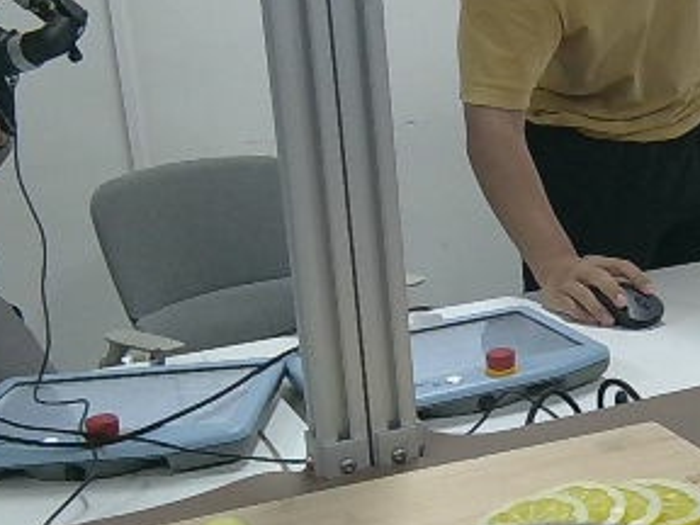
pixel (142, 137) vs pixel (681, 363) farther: Pixel (142, 137)
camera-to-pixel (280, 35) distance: 62.1 cm
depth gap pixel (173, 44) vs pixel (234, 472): 153.7 cm
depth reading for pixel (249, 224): 223.5 cm
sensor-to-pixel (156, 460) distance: 99.7 cm
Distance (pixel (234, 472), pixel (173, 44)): 168.6 cm
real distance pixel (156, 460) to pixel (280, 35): 49.4 cm
